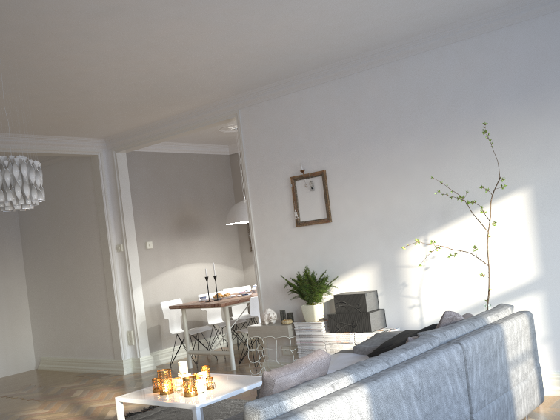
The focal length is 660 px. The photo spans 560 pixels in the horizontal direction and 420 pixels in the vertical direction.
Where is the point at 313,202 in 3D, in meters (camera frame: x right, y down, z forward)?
(0.30, -0.07, 5.98)

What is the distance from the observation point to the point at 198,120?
6.84 metres

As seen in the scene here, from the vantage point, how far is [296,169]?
6.09m

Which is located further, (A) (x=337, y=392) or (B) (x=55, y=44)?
(B) (x=55, y=44)

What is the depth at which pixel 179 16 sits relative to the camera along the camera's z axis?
4.13m

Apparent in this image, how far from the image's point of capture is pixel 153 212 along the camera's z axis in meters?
8.29

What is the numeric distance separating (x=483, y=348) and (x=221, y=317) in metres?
5.78

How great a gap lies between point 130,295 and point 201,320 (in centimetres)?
131

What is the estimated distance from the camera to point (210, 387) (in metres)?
3.87

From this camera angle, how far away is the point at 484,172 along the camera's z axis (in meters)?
4.98

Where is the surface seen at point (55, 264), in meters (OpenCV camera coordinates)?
(-2.91, 0.70, 8.44)

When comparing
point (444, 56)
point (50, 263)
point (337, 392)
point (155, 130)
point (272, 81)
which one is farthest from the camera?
point (50, 263)

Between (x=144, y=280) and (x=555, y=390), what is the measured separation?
4977mm

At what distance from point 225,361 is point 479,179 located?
4.01 m

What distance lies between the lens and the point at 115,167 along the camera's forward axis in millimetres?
7767

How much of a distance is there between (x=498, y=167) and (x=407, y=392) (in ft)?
7.31

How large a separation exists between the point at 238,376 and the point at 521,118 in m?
2.72

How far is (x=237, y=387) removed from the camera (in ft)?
12.5

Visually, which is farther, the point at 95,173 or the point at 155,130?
the point at 95,173

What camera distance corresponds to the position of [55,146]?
730 cm

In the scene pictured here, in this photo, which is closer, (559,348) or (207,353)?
(559,348)

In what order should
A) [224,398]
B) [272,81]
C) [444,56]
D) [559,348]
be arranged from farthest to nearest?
[272,81] → [444,56] → [559,348] → [224,398]

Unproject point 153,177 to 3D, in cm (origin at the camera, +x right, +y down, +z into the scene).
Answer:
(-161, -41, 837)
